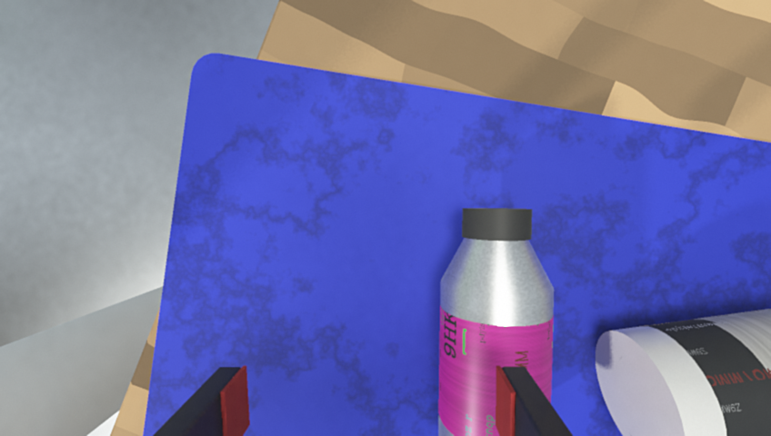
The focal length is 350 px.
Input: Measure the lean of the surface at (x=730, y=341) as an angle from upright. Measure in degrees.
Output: 25 degrees.
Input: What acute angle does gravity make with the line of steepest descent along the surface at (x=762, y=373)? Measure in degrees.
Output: 52 degrees.
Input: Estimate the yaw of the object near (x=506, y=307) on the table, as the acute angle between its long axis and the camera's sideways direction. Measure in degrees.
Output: 90 degrees.
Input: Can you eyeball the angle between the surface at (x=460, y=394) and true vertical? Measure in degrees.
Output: 42 degrees.
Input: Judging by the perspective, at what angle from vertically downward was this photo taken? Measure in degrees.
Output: 3 degrees.
